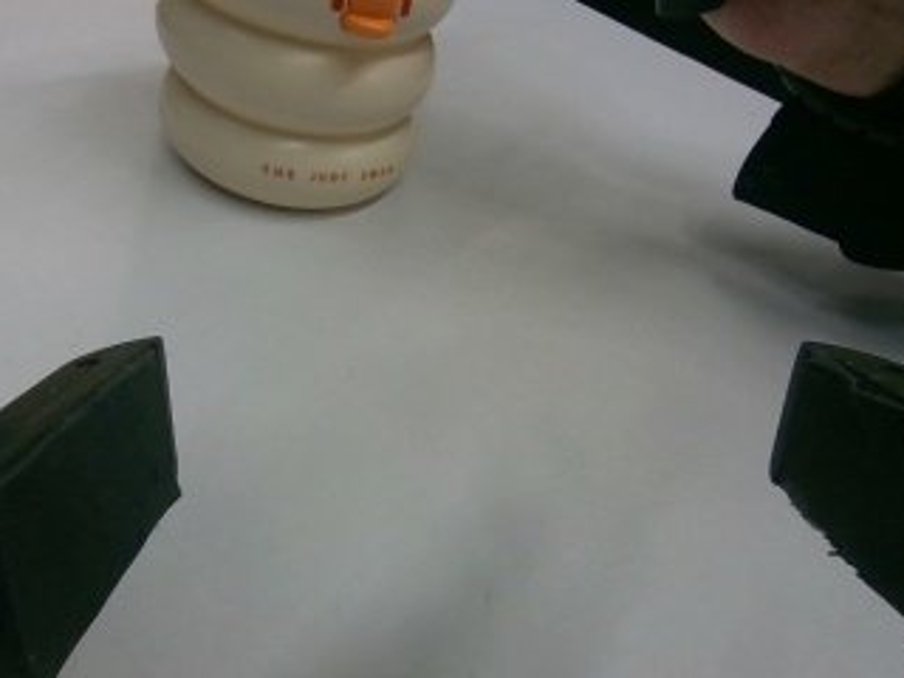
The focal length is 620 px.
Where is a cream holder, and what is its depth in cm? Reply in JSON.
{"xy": [292, 97], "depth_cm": 20.1}
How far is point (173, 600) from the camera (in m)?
0.14
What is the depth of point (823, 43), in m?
0.20
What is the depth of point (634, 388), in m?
0.22
